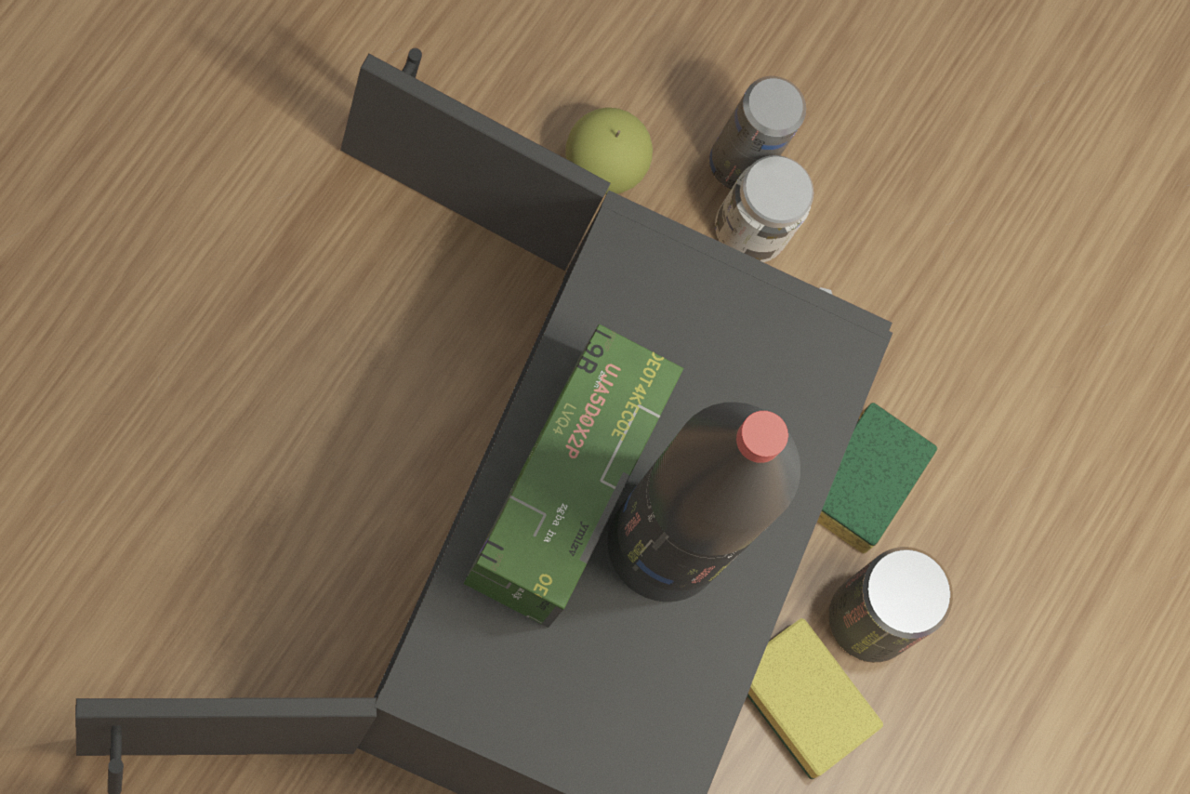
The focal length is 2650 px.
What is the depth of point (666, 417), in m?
2.012
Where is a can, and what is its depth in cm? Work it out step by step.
Position in the image: (891, 604)
Edges: (864, 566), (915, 642)
Apparent span = √((915 - 864)² + (642 - 566)²) = 92 px
True span ≈ 7.1 cm
Depth = focal length · true span / apparent span = 2650 · 7.1 / 92 = 204.5 cm
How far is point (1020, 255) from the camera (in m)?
2.304
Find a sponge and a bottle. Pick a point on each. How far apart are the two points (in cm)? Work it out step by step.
Sponge: at (811, 700), depth ≈ 213.0 cm
Bottle: at (704, 501), depth ≈ 174.2 cm
Gap in the image plane ≈ 20.3 cm
Depth gap = 213.0 - 174.2 = 38.8 cm
Distance = √(gap in the image plane² + depth gap²) = √(20.3² + 38.8²) = 43.8 cm
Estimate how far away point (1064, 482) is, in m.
2.252
